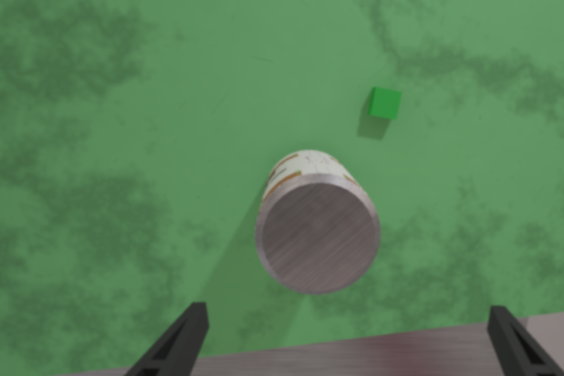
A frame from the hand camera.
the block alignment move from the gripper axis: 25 mm right, 30 mm up
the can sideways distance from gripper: 17 mm left
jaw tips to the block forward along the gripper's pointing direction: 202 mm
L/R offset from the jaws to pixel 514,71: 128 mm right
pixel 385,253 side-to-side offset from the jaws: 30 mm right
